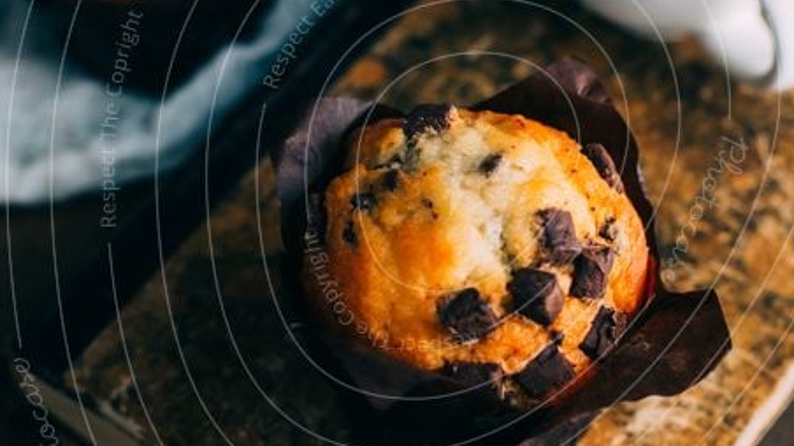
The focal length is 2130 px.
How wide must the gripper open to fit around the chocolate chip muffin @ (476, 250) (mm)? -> Roughly 65 millimeters.
